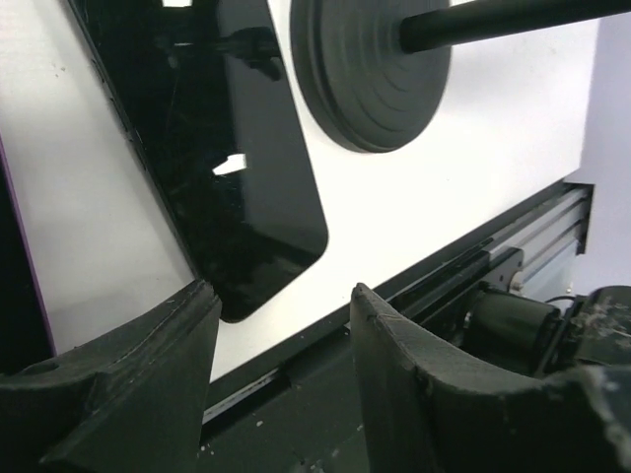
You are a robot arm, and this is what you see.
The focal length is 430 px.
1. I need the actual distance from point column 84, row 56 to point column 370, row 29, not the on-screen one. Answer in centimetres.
roughly 12.2 centimetres
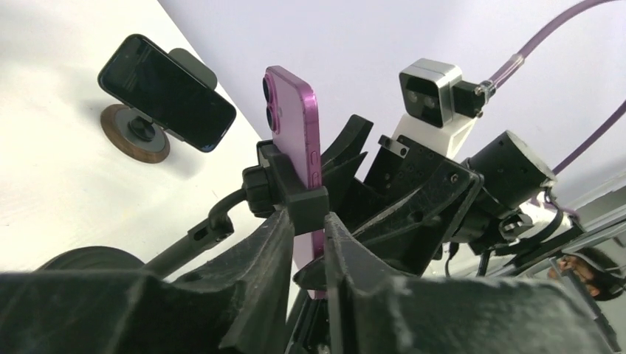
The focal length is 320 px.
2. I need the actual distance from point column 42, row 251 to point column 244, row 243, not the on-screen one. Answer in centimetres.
roughly 25.7 centimetres
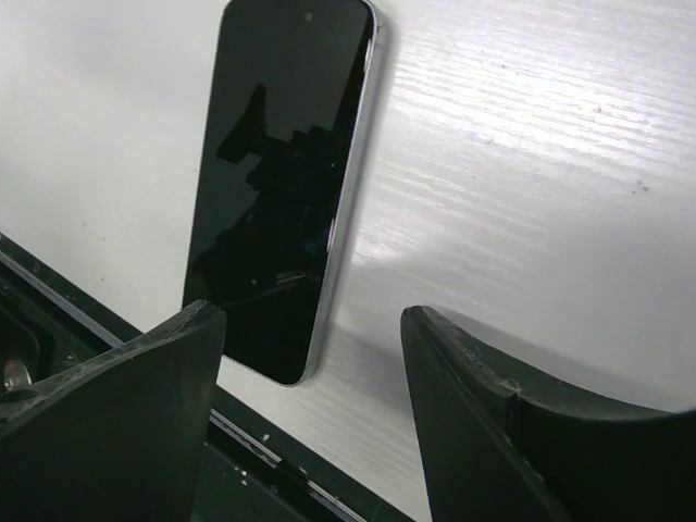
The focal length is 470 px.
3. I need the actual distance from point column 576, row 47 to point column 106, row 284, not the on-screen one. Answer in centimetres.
roughly 23.8 centimetres
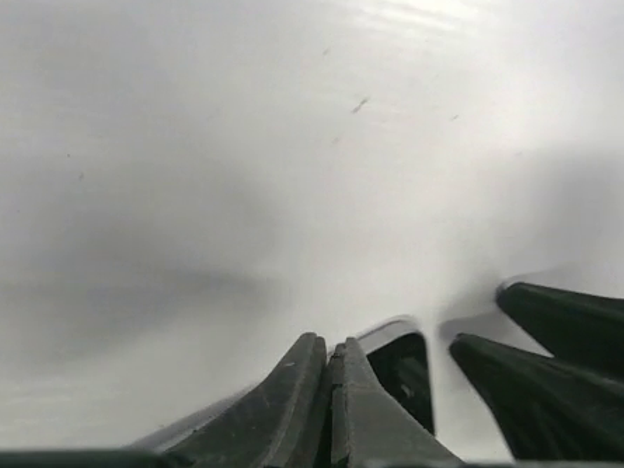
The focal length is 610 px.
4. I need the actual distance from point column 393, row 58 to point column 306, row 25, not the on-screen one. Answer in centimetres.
roughly 3.0 centimetres
